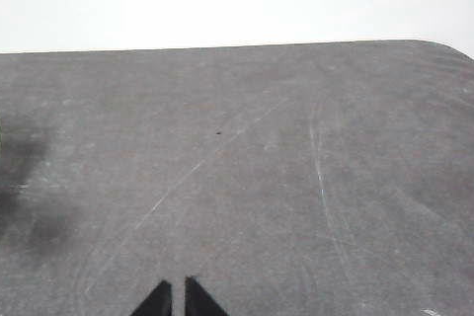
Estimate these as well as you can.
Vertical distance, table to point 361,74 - 0 mm
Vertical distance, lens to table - 209 mm
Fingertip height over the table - 115 mm
